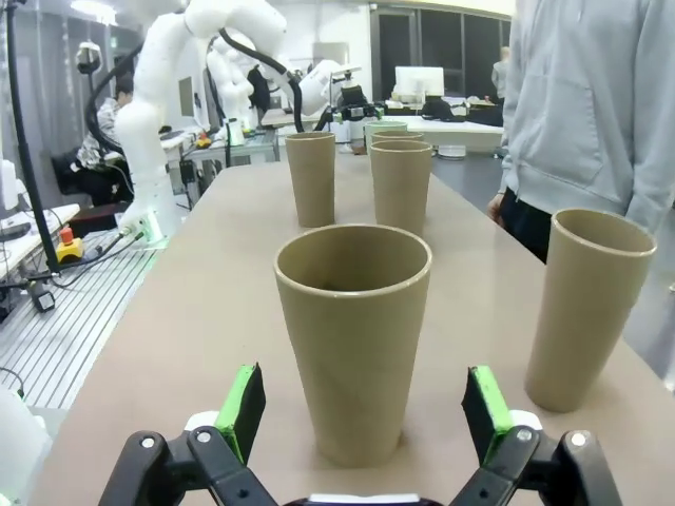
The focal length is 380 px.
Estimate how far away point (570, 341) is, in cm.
24.8
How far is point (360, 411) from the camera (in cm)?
22.4
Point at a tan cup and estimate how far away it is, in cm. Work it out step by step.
Location: (310, 150)
Endpoints: (292, 179), (333, 179)
Span in the image = 333 - 292 = 41 px
Actual span ≈ 7.1 cm
Depth = focal length * actual span / span in the image = 380 * 7.1 / 41 = 65.8 cm
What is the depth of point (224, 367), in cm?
36.5
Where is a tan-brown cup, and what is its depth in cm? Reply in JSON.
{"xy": [352, 281], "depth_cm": 26.7}
